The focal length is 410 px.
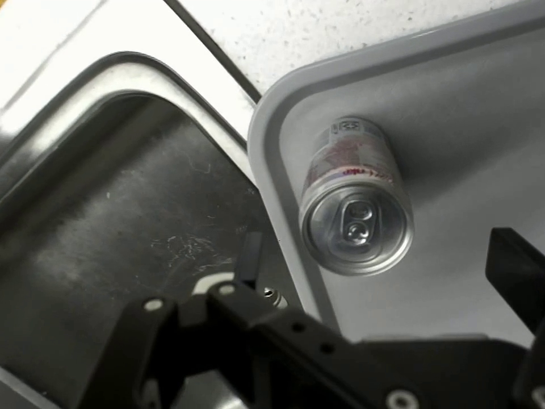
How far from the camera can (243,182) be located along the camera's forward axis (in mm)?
463

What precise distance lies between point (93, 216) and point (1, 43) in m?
0.249

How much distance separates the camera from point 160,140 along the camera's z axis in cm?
44.2

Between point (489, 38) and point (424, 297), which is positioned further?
point (424, 297)

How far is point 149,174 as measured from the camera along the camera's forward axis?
0.471 meters

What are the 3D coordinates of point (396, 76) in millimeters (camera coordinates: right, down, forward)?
(80, -83, 263)

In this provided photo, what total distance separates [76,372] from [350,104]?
0.459 m

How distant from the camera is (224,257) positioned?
20.35 inches

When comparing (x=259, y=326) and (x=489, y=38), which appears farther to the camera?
(x=489, y=38)

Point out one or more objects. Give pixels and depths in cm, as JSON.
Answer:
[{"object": "silver-grey cylindrical metal can", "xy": [357, 216], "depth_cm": 19.4}, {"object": "flat white countertop", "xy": [317, 33], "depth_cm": 26.3}]

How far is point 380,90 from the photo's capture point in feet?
0.878

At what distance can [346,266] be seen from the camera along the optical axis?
0.207 metres

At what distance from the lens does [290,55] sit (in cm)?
27.2

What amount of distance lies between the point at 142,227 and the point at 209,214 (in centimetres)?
8.6

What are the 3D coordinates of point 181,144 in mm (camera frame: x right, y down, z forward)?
(-96, -64, 446)

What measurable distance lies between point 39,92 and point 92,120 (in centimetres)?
3.8

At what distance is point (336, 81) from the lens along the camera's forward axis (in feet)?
0.859

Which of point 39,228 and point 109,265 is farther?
point 109,265
